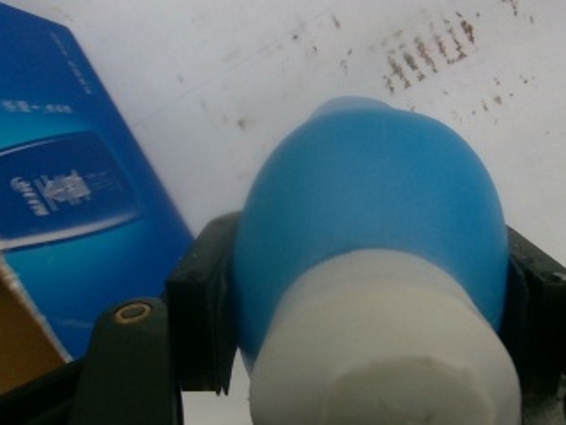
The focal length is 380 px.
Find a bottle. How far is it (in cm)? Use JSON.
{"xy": [363, 268], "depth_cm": 6.4}
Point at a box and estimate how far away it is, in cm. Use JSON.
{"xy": [64, 236], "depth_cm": 19.8}
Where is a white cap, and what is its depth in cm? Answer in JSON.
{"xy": [384, 353], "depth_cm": 5.2}
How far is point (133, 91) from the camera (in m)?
0.299
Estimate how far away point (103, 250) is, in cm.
22.0
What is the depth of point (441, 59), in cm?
27.9
